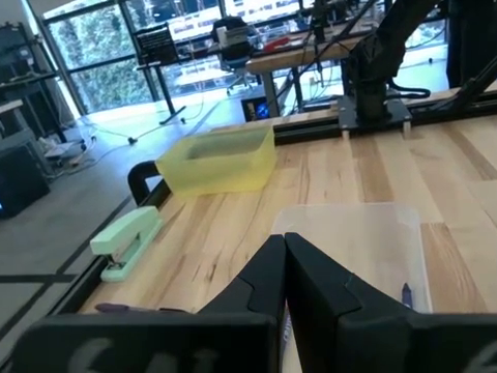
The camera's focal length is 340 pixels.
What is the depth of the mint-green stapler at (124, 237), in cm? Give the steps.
True span ≈ 5.4 cm
Edges: (114, 223), (139, 257)
Span in the image = √((139 - 114)² + (257 - 223)²) = 42 px
Depth = focal length · true span / span in the image = 340 · 5.4 / 42 = 43.7 cm
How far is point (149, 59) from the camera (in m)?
3.811
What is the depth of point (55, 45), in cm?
438.3
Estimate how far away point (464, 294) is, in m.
0.280
